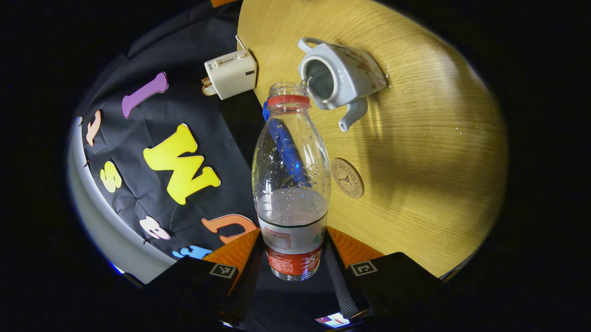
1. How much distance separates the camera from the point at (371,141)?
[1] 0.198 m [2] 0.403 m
1
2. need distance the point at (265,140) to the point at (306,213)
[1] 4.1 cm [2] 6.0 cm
2
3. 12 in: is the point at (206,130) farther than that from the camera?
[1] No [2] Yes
2
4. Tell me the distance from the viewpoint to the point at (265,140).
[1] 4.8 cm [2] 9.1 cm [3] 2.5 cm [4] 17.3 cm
2
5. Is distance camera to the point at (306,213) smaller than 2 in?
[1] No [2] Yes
1
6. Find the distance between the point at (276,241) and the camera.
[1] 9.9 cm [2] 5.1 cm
1
